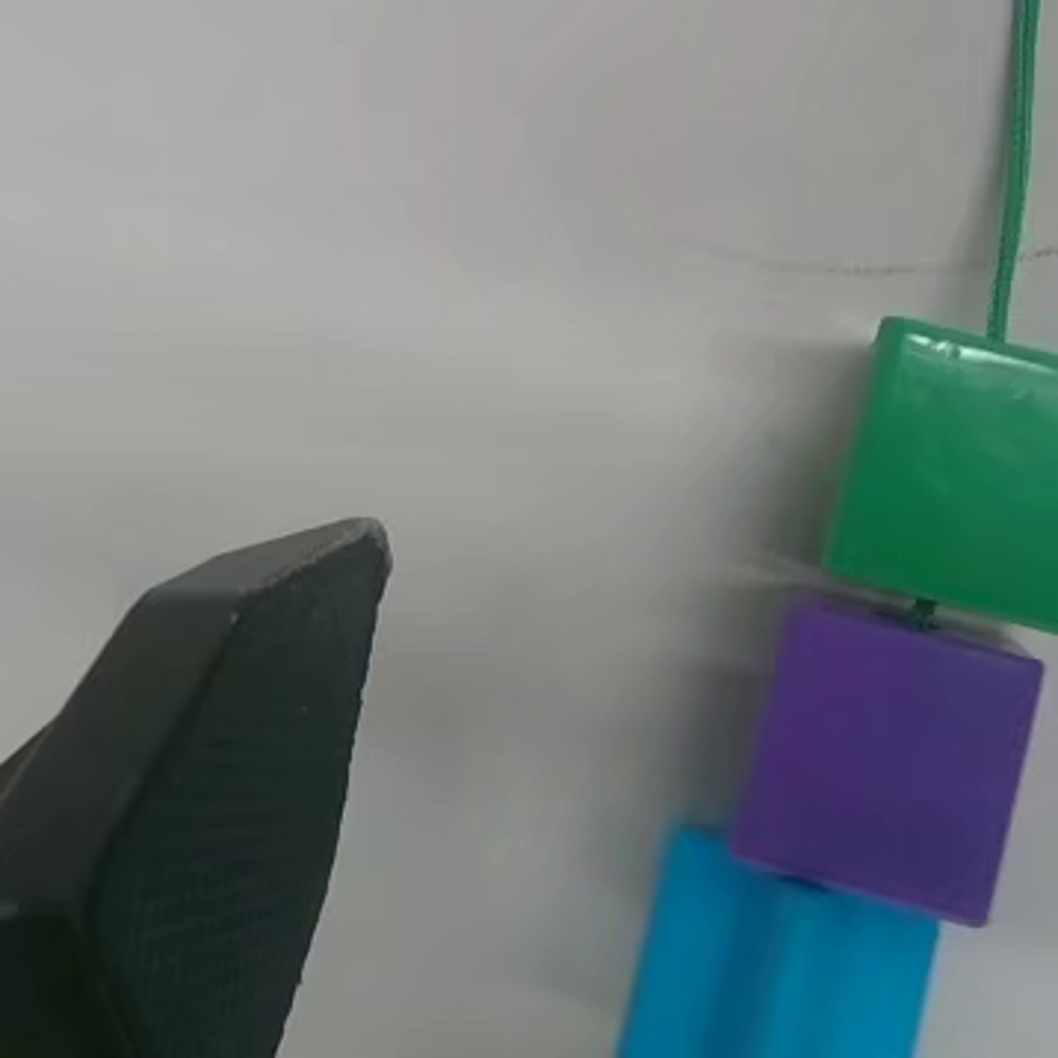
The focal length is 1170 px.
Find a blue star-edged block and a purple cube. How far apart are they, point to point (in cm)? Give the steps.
Blue star-edged block: at (781, 1000), depth: about 13.0 cm
Purple cube: at (891, 755), depth: about 12.7 cm
Gap across the image: about 3.1 cm
Depth gap = 13.0 - 12.7 = 0.3 cm
Distance = sqrt(gap across the image^2 + depth gap^2) = sqrt(3.1^2 + 0.3^2) = 3.1 cm
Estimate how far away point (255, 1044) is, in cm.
7.4
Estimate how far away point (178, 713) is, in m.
0.065
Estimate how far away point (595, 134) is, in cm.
17.2
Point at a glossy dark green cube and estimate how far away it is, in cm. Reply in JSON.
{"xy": [982, 471], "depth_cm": 12.5}
